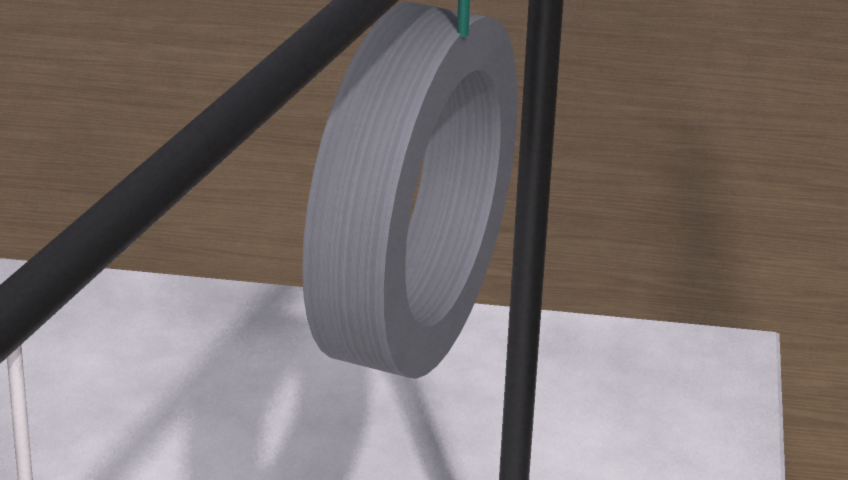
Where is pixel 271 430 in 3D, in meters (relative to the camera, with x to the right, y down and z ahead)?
(-0.065, 0.081, 0.868)

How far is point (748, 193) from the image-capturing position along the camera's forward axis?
2826 millimetres

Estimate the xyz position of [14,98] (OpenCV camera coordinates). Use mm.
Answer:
(-605, -209, 3005)

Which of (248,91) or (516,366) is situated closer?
(248,91)

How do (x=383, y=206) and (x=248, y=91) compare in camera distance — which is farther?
(x=383, y=206)

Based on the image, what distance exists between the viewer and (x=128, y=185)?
1.307 feet

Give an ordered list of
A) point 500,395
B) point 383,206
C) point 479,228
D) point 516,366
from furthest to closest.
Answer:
1. point 500,395
2. point 516,366
3. point 479,228
4. point 383,206

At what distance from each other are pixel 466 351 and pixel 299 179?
6.268ft

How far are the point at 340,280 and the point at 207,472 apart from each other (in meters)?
0.312

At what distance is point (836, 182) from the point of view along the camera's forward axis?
286.1 cm

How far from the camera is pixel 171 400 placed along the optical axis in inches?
34.83

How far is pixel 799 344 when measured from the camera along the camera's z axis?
250.3 cm

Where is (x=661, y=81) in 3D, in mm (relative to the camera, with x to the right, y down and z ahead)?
(365, -243, 3120)

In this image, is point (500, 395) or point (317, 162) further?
point (500, 395)

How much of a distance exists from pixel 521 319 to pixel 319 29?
0.235 m

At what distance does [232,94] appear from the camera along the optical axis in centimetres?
43.3

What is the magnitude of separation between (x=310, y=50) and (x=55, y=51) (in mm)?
2754

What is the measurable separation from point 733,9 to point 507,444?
107.64 inches

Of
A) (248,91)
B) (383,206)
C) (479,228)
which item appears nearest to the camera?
(248,91)

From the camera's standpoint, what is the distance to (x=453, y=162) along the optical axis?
62.6 cm

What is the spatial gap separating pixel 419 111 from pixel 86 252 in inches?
6.94

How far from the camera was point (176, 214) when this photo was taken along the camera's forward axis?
2.728 meters

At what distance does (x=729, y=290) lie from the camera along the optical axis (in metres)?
2.605
